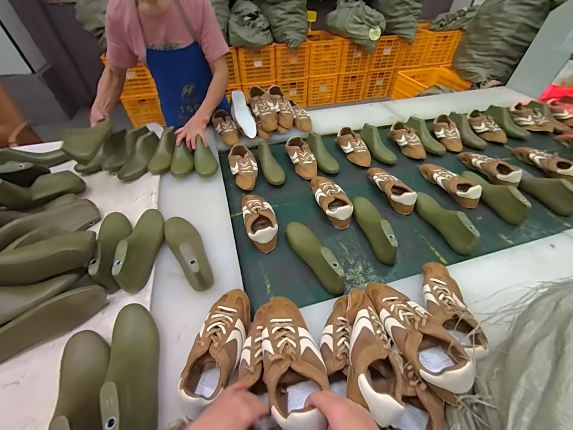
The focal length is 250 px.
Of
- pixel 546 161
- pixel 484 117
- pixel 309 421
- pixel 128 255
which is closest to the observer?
pixel 309 421

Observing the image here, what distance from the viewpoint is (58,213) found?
2.402ft

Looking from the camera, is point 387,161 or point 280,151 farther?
point 280,151

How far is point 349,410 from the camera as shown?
0.312m

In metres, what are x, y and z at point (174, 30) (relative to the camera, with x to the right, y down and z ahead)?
(-0.436, -0.719, 0.953)

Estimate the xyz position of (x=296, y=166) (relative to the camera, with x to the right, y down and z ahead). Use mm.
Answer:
(44, -214, 1089)

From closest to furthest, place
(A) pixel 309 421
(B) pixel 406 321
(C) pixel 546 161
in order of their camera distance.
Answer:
(A) pixel 309 421 → (B) pixel 406 321 → (C) pixel 546 161

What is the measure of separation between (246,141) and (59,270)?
861 millimetres

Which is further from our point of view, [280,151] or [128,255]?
[280,151]

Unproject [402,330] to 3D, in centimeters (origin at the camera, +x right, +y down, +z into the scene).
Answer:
(23.2, 23.2, 49.1)

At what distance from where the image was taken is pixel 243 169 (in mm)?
1025

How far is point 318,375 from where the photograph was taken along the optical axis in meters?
0.414

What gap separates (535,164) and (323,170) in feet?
3.093

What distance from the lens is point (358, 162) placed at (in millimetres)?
1124

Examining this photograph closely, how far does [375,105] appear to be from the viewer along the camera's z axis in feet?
4.713

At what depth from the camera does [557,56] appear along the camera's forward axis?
144.1cm

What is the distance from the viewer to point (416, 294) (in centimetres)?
63.5

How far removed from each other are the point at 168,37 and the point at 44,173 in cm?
68.1

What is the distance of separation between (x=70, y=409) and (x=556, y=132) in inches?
84.85

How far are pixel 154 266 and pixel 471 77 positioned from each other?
2461 mm

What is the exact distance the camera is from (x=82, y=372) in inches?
19.03

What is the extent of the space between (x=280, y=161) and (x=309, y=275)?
63.9 centimetres

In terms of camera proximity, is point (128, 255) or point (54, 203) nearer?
point (128, 255)
